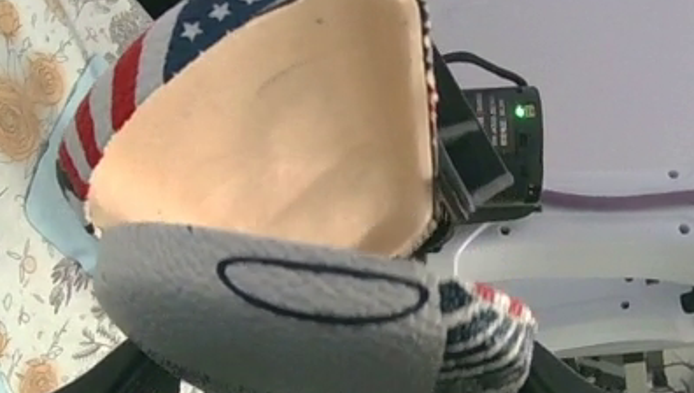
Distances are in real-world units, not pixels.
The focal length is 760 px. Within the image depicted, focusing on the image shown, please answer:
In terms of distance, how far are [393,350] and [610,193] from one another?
33.7 cm

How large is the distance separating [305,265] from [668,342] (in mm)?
452

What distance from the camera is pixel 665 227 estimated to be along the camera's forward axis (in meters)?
0.393

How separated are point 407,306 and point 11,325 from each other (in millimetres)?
336

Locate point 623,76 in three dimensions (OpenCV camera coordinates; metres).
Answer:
(0.279, -0.121, 0.765)

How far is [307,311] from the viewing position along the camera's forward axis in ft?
0.311

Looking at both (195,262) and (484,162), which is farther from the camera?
(484,162)

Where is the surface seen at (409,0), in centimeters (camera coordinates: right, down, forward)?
(1.3, -4.0, 15.7)

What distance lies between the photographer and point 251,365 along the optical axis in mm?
98

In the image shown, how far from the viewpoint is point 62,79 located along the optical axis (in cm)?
44.6

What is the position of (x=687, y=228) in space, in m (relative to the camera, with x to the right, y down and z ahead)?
(0.179, 0.017, 0.392)

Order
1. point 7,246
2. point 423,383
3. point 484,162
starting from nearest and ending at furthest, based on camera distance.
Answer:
point 423,383 < point 484,162 < point 7,246

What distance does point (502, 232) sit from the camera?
0.406 meters

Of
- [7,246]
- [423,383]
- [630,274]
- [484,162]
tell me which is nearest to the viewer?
[423,383]

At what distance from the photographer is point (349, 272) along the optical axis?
0.095 metres

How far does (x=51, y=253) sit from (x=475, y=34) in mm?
505

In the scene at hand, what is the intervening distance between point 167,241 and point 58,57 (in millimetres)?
387

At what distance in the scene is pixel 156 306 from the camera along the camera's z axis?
0.098m

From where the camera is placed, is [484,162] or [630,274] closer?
[484,162]

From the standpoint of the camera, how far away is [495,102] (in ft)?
1.136

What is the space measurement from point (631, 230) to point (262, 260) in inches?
13.39

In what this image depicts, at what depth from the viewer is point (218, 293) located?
3.78 inches
